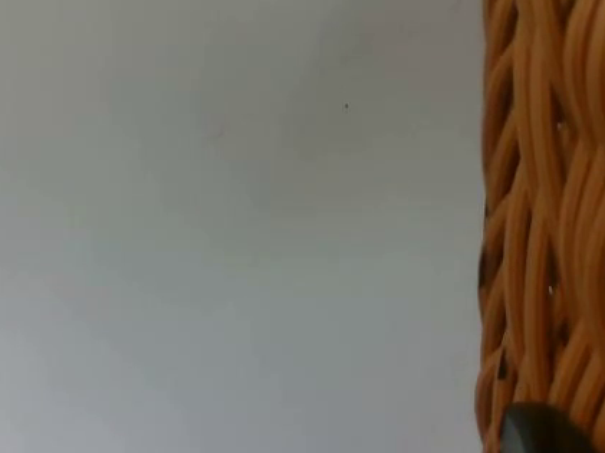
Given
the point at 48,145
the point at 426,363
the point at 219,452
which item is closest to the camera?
the point at 48,145

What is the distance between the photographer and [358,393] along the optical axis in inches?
12.46

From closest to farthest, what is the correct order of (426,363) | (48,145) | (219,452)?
(48,145)
(219,452)
(426,363)

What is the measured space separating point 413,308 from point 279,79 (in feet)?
0.33

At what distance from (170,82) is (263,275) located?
0.07 m

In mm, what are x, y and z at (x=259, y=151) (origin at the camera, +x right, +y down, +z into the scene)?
(-14, -24, 285)

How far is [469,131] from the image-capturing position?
1.098 ft

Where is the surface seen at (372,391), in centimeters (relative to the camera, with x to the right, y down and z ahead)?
(2.5, 6.0, 32.0)

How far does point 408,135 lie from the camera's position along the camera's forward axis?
31.9 cm

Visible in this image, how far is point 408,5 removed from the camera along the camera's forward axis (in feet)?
1.03

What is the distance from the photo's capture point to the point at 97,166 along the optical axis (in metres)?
0.26

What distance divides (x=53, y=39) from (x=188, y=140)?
5.0 centimetres

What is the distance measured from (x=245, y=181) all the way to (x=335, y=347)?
0.227 feet

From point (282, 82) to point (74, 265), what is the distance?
0.297 feet

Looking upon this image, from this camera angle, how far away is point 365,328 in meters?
0.32

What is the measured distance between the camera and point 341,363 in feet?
1.02

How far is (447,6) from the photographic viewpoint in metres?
0.32

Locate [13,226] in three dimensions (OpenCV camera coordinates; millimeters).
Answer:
(-81, 0, 243)

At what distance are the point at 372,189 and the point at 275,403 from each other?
3.21 inches

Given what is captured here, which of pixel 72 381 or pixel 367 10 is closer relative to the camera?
pixel 72 381

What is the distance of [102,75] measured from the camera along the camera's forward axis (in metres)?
0.25

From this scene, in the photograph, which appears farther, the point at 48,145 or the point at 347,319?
the point at 347,319
